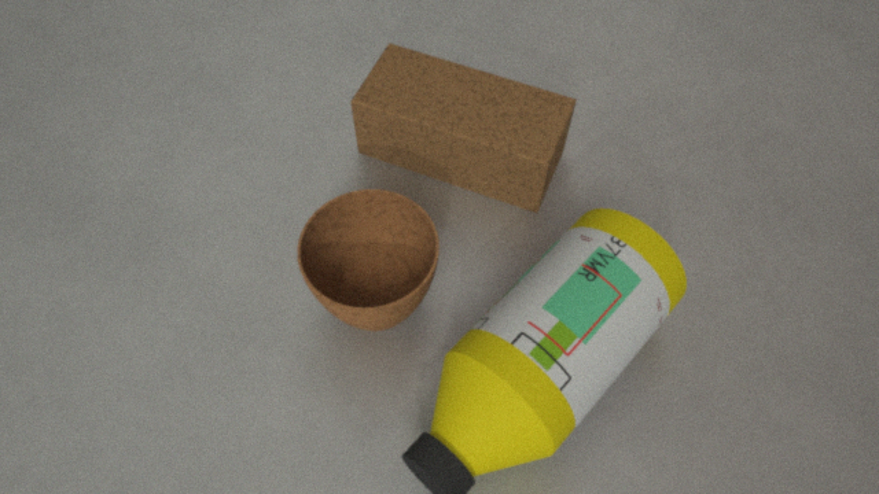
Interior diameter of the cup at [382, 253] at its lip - 0.064 m
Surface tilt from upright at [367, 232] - 16°
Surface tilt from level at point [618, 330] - 42°
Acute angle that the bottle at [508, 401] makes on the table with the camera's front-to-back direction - 42°
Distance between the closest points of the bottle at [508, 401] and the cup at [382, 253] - 0.027 m
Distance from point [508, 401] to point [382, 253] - 0.127 m
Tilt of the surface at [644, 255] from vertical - 73°
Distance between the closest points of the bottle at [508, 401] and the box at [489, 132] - 0.030 m
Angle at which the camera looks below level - 59°
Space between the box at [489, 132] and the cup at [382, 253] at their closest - 0.050 m
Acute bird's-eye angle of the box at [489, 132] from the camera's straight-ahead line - 68°
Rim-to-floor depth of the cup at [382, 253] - 0.047 m
